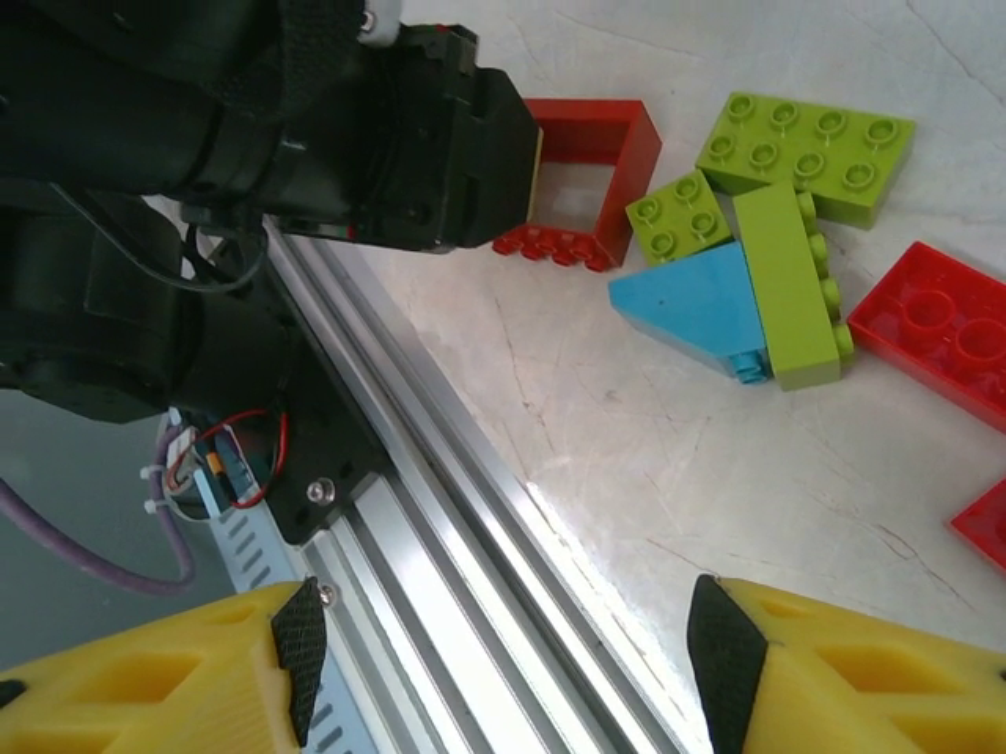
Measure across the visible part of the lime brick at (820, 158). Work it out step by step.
True size ≈ 6.3 cm
Edges: (711, 133), (895, 176)
Apparent size = √((895 - 711)² + (176 - 133)²) = 189 px
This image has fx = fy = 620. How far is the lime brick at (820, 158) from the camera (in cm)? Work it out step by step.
Depth = focal length · true size / apparent size = 620 · 6.3 / 189 = 20.7 cm
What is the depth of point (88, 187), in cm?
13.9
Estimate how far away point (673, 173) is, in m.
0.258
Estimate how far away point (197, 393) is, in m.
0.284
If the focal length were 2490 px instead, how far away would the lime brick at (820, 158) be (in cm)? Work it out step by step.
Depth = focal length · true size / apparent size = 2490 · 6.3 / 189 = 83.0 cm
